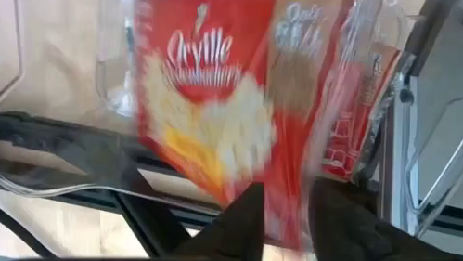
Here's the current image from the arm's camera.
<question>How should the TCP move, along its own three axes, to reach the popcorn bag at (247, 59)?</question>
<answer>Shift 18 millimeters to the left, 39 millimeters up and 98 millimeters forward.</answer>
